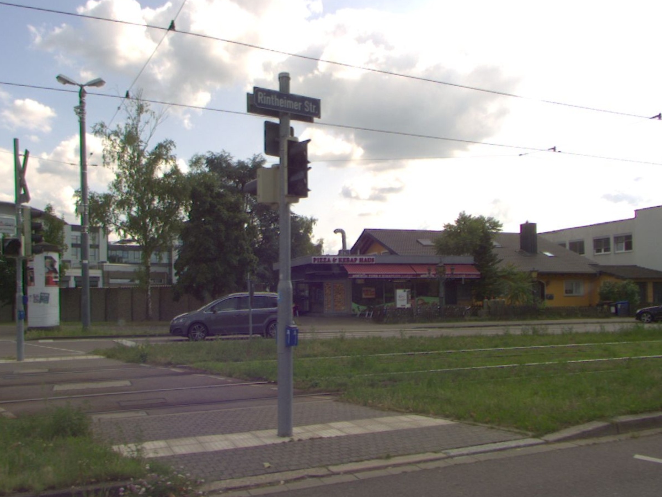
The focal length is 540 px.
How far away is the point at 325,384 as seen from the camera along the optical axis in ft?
29.3

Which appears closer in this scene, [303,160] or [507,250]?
[303,160]

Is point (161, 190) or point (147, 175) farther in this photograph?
point (161, 190)

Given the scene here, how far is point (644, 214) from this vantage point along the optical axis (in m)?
54.0

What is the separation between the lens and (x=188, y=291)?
1225 inches

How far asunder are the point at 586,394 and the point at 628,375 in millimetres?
2669

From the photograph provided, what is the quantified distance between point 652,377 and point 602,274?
41216 millimetres

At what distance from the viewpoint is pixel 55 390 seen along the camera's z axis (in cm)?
845

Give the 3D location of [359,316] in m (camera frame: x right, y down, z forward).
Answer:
(1.90, 4.45, 36.66)

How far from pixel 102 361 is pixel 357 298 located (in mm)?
34086

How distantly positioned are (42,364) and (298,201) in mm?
9276

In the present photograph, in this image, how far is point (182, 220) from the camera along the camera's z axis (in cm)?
3422

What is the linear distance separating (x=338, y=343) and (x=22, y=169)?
908cm

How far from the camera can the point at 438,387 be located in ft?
27.4

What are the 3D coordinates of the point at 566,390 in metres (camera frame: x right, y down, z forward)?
(3.41, 1.98, 8.05)

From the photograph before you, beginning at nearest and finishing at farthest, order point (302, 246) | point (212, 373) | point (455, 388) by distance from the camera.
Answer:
point (455, 388) → point (212, 373) → point (302, 246)

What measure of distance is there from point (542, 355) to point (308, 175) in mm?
10539

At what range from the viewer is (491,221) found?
41.1 meters

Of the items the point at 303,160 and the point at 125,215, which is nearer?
the point at 303,160

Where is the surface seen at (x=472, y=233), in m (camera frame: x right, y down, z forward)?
(9.86, -0.99, 39.16)

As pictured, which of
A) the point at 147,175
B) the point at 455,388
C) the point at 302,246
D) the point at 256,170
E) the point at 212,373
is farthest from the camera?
the point at 302,246

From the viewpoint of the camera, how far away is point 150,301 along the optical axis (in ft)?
110

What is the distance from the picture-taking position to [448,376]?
983 cm
